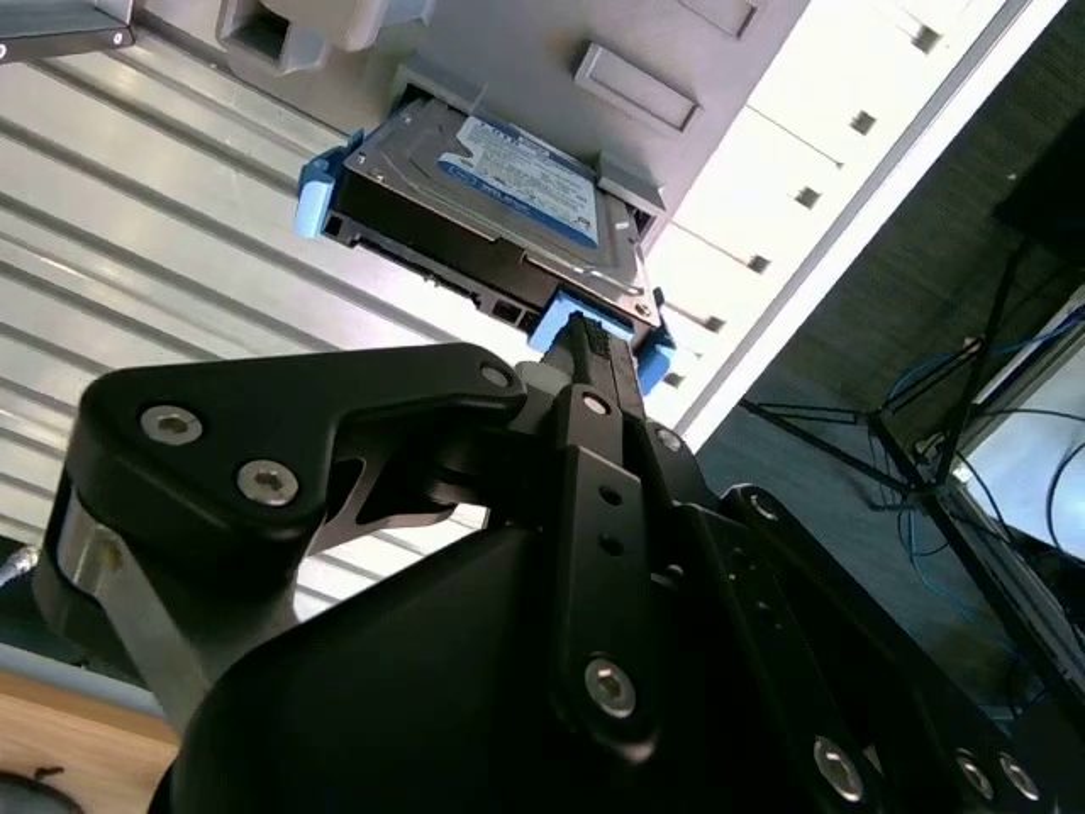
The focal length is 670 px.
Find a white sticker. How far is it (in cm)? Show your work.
Position in the image: (514, 168)
Opposite edges: (458, 139), (596, 213)
Apparent span = √((596 - 458)² + (213 - 139)²) = 157 px
Physical span ≈ 5.7 cm
Distance from the camera = focal length × physical span / apparent span = 670 × 5.7 / 157 = 24.3 cm
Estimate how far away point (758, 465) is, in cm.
142.7
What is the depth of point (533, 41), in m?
0.29
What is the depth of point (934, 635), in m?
1.67
